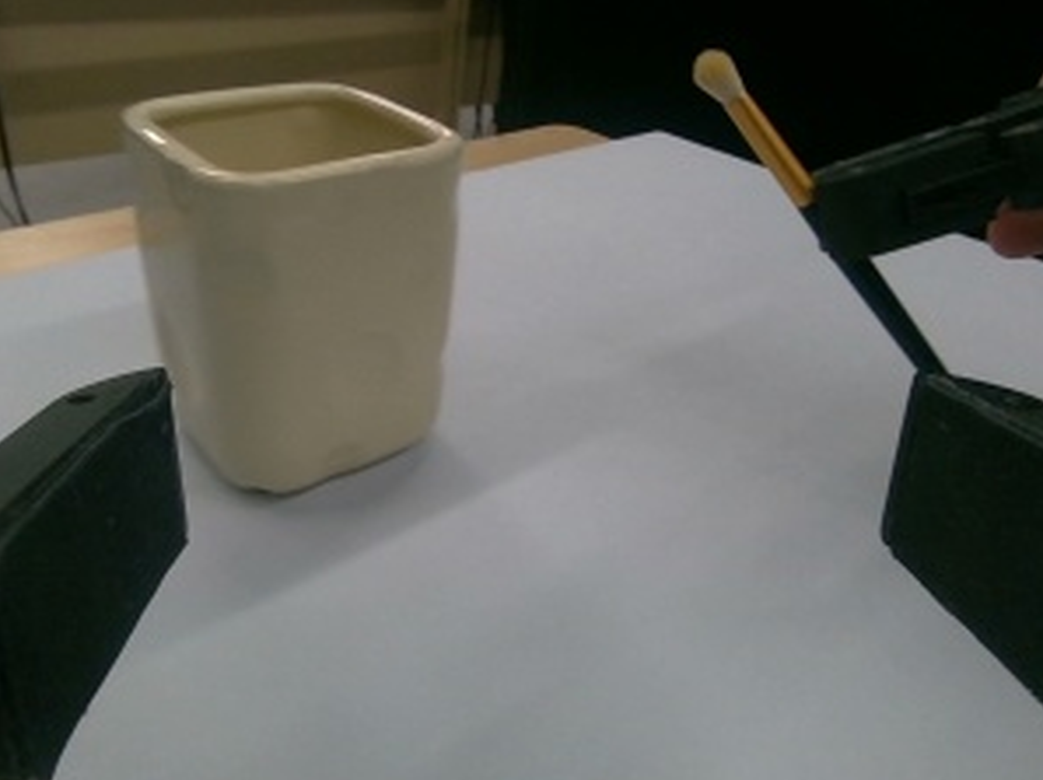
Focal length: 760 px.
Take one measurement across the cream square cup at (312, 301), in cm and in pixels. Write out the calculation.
Actual span ≈ 13.0 cm
Edge pixels: (286, 85), (334, 474)
Span in pixels = sqrt((334 - 286)^2 + (474 - 85)^2) = 392 px
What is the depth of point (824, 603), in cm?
23.1
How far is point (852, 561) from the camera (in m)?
0.247
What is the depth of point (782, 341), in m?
0.361
